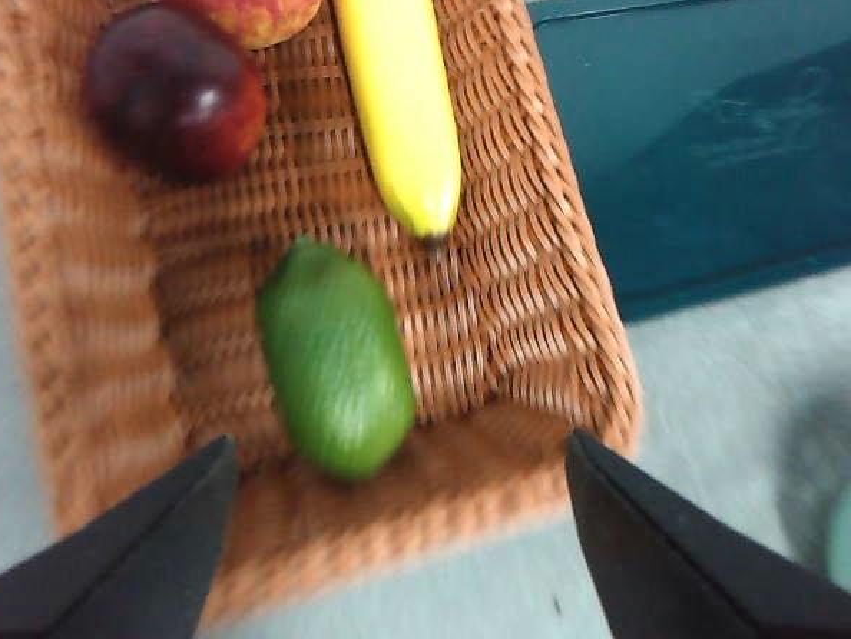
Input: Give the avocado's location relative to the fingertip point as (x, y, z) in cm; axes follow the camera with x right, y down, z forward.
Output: (-2.3, -0.9, 9.4)
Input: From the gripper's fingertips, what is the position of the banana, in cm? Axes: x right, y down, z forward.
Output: (-0.4, -11.5, 13.5)
